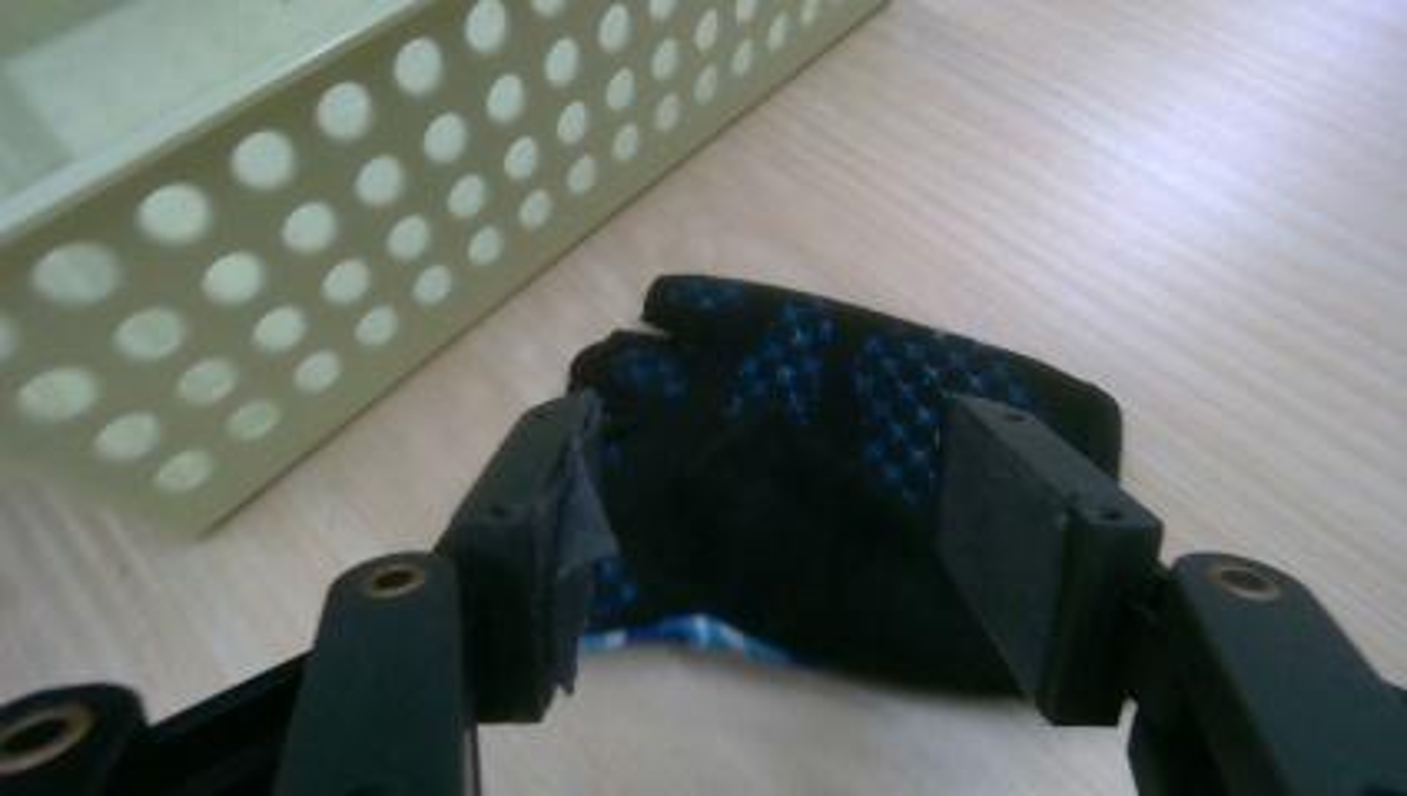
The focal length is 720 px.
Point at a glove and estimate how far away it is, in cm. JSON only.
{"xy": [774, 439], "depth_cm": 15.1}
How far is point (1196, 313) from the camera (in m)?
0.18
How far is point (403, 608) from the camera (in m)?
0.06
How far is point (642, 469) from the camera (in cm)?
14.4
